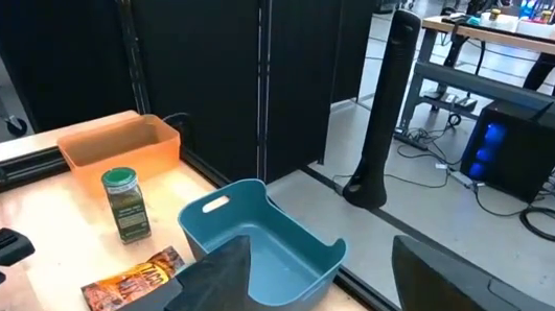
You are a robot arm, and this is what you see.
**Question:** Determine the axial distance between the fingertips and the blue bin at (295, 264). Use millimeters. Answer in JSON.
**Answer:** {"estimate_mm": 317}

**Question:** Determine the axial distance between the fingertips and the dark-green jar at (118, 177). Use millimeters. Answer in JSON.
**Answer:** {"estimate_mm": 328}

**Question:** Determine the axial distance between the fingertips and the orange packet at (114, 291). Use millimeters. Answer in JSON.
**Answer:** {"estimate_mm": 247}

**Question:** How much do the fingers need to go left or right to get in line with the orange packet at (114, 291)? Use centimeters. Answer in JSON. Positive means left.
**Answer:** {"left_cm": 22.8}

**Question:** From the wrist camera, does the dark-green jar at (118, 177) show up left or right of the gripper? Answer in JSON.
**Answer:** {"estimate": "left"}

